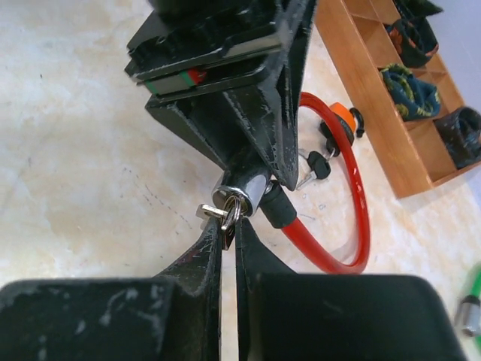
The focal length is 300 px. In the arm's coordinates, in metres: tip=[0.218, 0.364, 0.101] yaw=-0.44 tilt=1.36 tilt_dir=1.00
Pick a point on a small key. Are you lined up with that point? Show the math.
Small key: pixel (318, 163)
Where the gripper would land if lowered straight down: (174, 254)
Gap right in the image ≈ 0.144 m
Gap up in the image ≈ 0.110 m
Image right, in the arm's axes = (cos(yaw), sin(yaw)) = (cos(-0.44), sin(-0.44)) = (0.905, -0.426)
Image up, in the arm's axes = (-sin(yaw), cos(yaw)) = (0.426, 0.905)
Move = gap right × image right + gap up × image up = 0.144 × (0.905, -0.426) + 0.110 × (0.426, 0.905) = (0.177, 0.038) m
New position = tip + move = (0.218, 0.364) + (0.177, 0.038) = (0.395, 0.402) m
Length of the move = √(0.177² + 0.038²) = 0.181 m
Lined up (within 0.02 m)? 0.181 ≥ 0.02, so no
